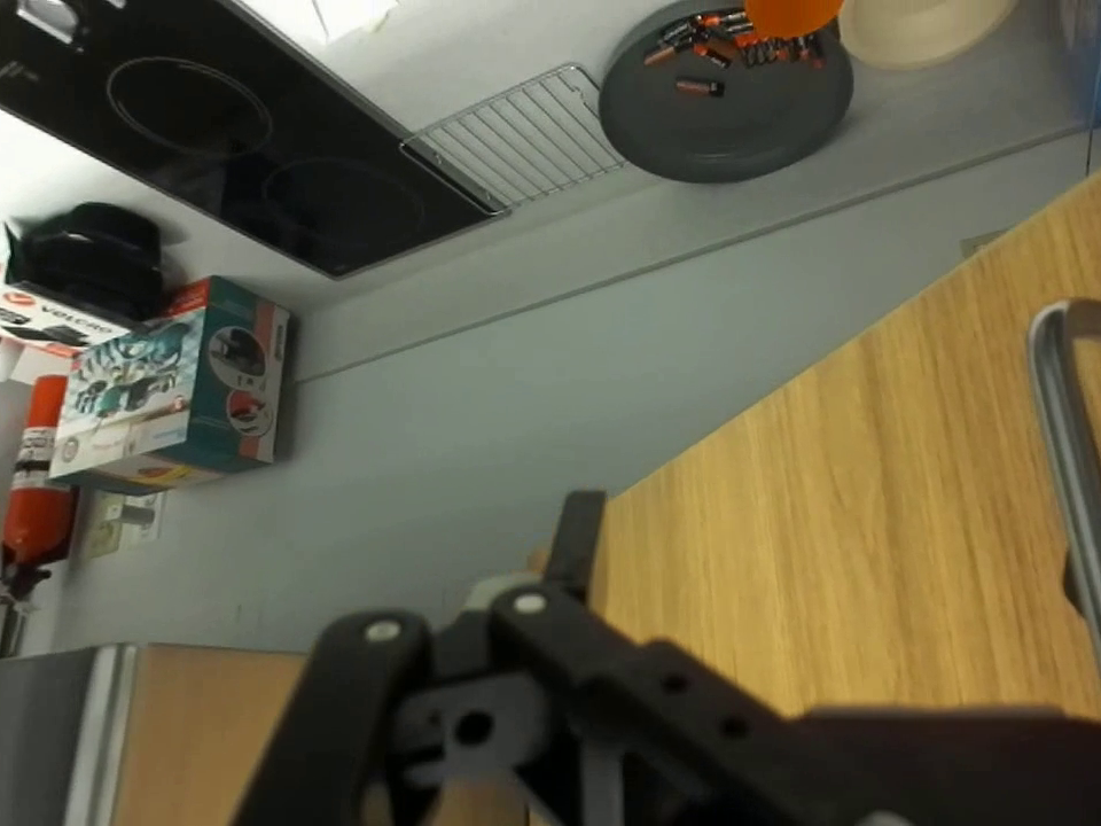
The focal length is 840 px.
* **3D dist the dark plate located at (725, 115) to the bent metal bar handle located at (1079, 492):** 33 inches
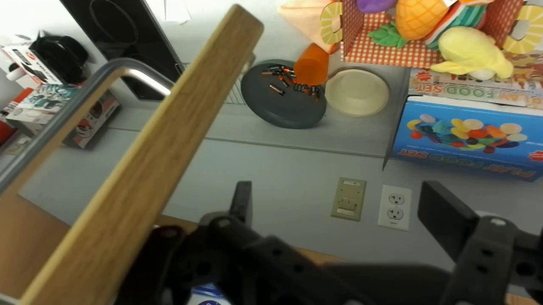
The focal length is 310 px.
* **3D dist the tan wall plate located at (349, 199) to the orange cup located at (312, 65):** 14 inches
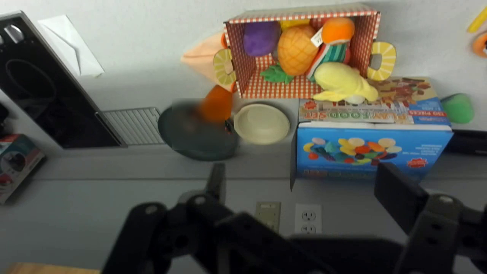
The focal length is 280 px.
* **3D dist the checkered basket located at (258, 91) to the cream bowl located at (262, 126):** 8 inches
